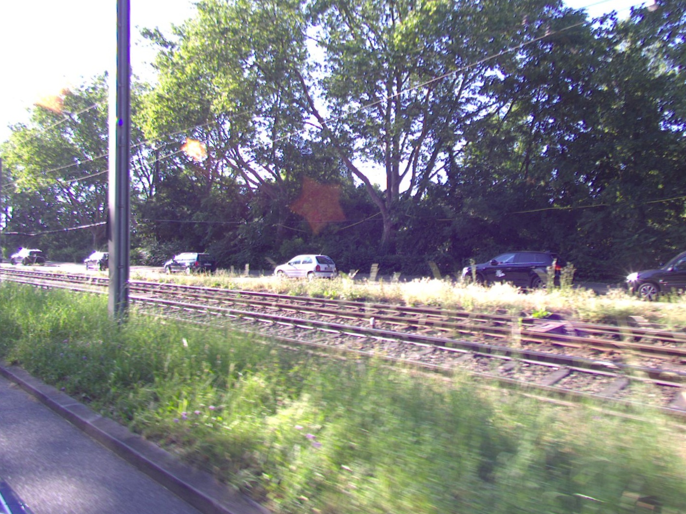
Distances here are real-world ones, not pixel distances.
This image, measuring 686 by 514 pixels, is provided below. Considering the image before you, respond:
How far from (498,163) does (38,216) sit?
71.0 metres

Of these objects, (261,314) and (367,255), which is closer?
(261,314)

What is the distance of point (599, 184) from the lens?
27.6 metres

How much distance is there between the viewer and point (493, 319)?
393 inches

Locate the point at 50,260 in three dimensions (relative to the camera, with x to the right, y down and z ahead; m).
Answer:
(-37.34, 0.45, 65.42)

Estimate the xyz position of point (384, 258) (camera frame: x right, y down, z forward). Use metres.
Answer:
(2.64, 0.10, 30.37)

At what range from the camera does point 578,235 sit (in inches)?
925

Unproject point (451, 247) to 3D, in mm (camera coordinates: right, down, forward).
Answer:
(5851, -479, 25825)

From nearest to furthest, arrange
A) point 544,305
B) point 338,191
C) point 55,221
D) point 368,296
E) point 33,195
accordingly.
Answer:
point 544,305, point 368,296, point 338,191, point 33,195, point 55,221

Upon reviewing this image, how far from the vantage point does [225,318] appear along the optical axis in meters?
11.2

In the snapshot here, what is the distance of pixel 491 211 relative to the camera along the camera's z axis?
2347 cm

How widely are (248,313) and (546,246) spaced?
1660 centimetres

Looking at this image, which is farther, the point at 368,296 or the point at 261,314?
the point at 368,296

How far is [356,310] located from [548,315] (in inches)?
188

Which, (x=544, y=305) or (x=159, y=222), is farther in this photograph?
(x=159, y=222)

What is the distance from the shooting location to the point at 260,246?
3784 centimetres

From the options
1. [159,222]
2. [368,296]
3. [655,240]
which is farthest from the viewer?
[159,222]

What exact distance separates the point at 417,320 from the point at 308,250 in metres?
22.3

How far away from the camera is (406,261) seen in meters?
28.1

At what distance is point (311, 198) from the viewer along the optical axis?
37.9 metres

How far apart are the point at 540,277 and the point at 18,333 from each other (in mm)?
15646

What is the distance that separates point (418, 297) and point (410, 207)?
12.5m

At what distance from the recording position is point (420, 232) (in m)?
30.7
